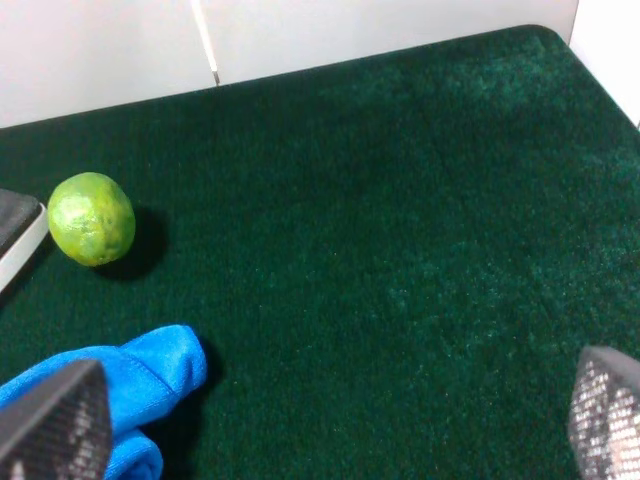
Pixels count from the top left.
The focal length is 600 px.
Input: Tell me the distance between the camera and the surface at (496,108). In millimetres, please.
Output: 477 mm from the camera.
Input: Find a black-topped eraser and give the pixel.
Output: (18,225)
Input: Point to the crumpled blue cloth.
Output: (131,384)
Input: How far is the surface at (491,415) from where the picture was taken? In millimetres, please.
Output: Roughly 316 mm from the viewpoint.
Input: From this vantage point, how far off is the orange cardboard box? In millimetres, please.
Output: The camera can't see the orange cardboard box from here.
